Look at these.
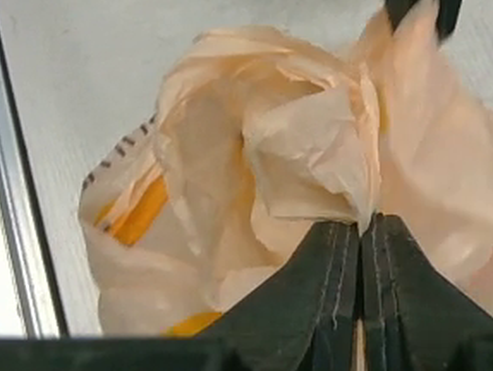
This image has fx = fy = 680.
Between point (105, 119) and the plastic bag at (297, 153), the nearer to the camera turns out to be the plastic bag at (297, 153).
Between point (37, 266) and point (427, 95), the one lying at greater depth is point (37, 266).
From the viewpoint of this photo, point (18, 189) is 17.7 inches away.
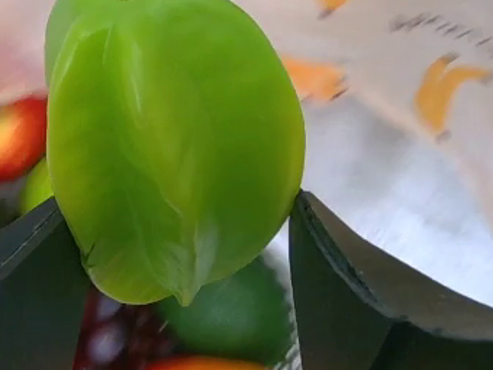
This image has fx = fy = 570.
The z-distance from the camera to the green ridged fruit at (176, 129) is 4.3 inches.
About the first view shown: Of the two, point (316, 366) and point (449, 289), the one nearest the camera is point (316, 366).
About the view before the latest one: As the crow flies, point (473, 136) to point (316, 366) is 4.6 inches.
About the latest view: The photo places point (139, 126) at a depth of 4.1 inches.
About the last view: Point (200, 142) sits 4.5 inches from the camera.
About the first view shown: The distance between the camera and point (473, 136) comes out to 6.8 inches.
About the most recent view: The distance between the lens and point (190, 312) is 11.8 inches.
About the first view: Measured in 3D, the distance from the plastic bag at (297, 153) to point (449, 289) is 2.5 inches.
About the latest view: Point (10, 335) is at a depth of 3.5 inches.
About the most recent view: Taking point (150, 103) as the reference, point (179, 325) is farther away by 7.9 inches.
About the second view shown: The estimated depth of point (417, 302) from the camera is 3.2 inches.
